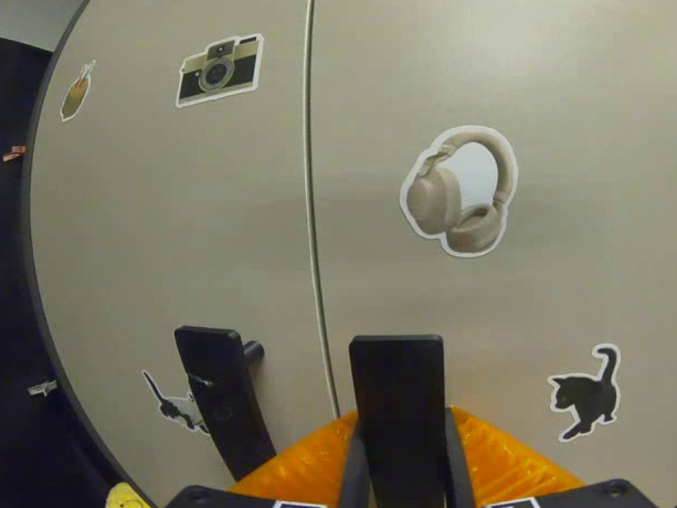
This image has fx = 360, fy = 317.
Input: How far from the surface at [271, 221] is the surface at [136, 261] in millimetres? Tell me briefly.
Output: Somewhere around 89 mm.
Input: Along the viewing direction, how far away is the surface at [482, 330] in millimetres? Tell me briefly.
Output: Close to 126 mm.
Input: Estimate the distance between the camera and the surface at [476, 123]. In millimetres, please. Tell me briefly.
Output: Estimated at 117 mm.
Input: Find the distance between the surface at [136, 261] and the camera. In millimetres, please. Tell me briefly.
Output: Maybe 170 mm.
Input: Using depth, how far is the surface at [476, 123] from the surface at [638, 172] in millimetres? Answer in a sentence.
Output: I'd say 73 mm.
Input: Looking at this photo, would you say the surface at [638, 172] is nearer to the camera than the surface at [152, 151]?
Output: Yep
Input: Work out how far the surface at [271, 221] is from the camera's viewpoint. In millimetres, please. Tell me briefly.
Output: 144 mm.
